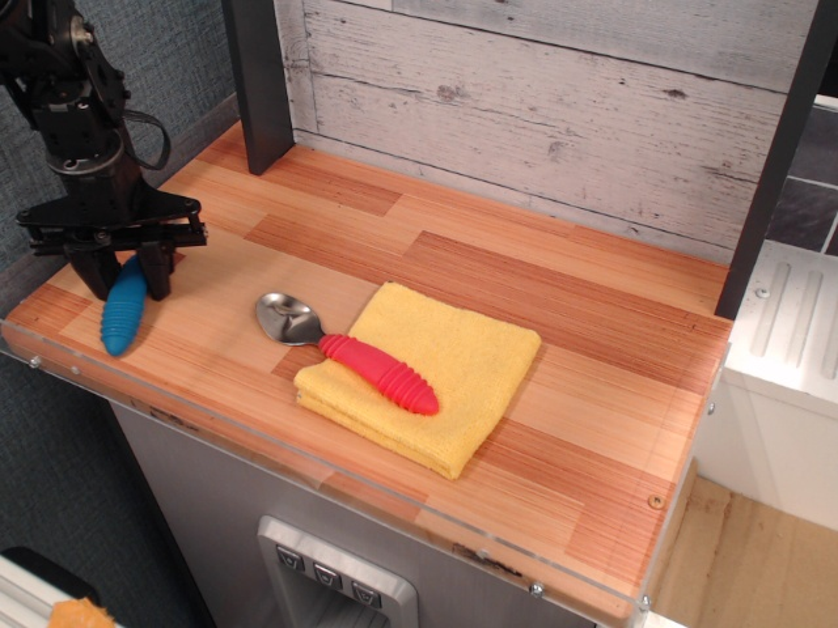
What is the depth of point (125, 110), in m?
0.430
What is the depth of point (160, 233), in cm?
46.7
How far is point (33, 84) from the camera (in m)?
0.411
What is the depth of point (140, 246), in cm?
46.6
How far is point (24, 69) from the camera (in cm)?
36.1
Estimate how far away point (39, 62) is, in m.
0.353
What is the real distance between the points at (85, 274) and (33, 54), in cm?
16.2
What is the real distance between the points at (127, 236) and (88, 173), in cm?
6.3
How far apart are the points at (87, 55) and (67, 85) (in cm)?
3.8
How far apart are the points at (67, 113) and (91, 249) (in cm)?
9.7
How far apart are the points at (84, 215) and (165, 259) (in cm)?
5.2
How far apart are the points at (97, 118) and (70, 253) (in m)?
0.093
